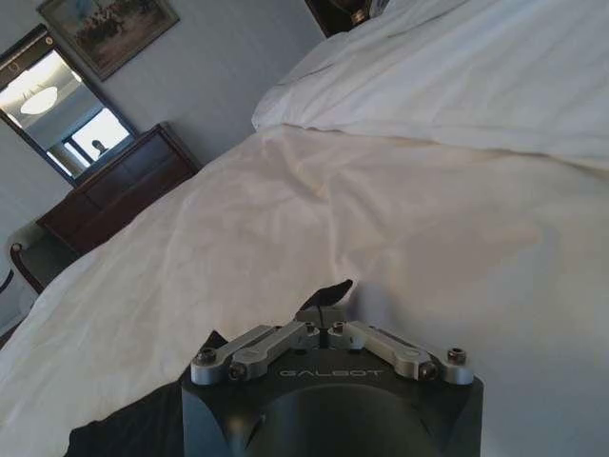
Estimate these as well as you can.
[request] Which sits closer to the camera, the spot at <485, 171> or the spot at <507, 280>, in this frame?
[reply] the spot at <507, 280>
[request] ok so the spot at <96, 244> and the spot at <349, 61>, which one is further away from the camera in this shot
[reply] the spot at <96, 244>
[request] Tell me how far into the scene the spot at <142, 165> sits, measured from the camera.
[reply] approximately 276.9 cm
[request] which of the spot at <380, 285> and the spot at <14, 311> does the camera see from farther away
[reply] the spot at <14, 311>
